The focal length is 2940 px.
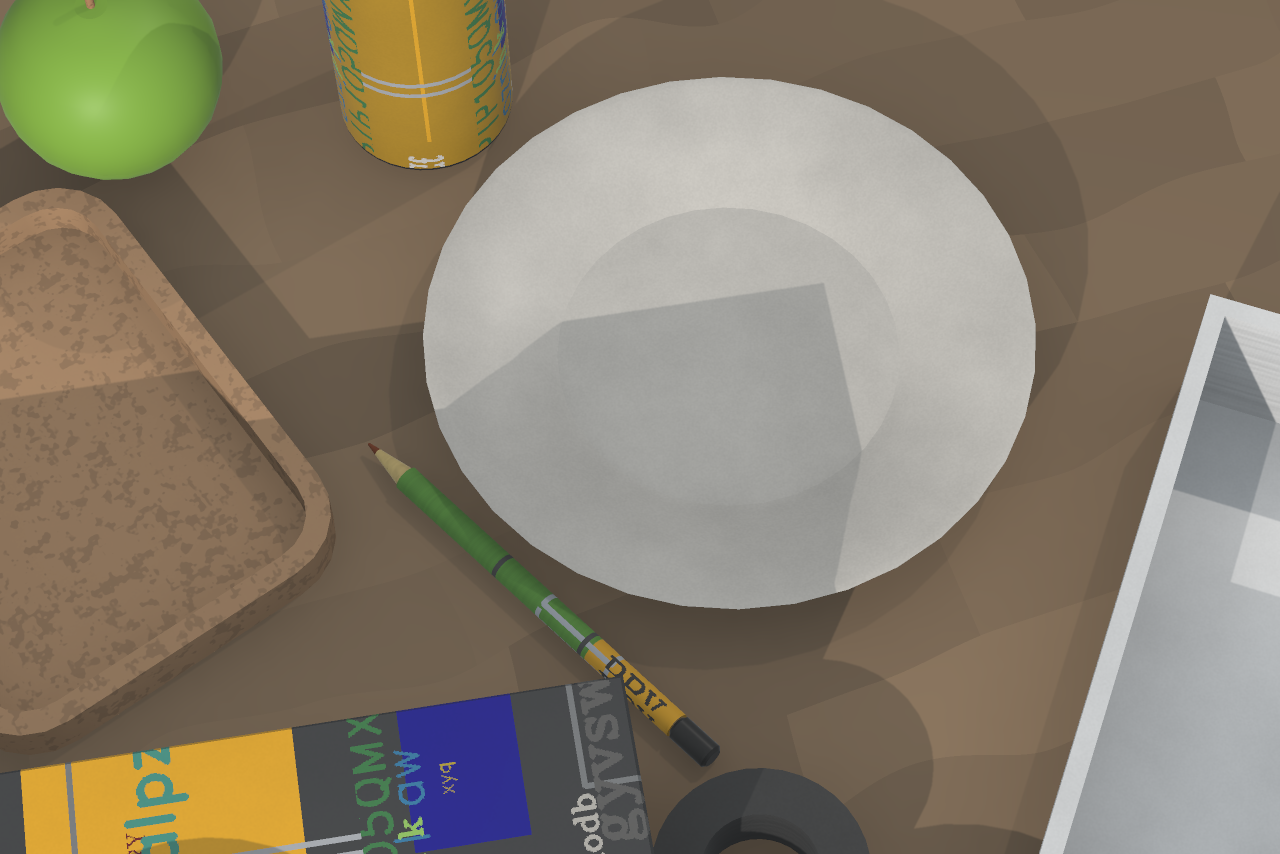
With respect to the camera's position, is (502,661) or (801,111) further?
(801,111)

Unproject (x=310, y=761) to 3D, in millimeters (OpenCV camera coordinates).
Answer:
(-83, 84, 739)

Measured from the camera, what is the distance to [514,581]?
0.827 m

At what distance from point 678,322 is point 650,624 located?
0.316 ft

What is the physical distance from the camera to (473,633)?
32.58 inches

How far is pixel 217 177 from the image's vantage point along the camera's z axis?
0.900 metres

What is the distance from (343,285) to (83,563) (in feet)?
0.381

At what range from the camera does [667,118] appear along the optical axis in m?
0.891

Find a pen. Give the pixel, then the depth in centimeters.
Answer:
(550, 609), 82.2 centimeters

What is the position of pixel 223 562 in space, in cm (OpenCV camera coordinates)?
(-11.8, 3.8, 83.5)

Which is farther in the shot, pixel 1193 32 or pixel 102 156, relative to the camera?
pixel 1193 32

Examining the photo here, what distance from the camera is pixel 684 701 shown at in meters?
0.817

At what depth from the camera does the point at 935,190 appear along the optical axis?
877 millimetres

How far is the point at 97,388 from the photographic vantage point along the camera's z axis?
0.862 metres

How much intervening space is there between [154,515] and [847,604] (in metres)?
0.200

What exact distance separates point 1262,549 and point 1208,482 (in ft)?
0.083

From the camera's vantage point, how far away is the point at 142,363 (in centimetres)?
86.6
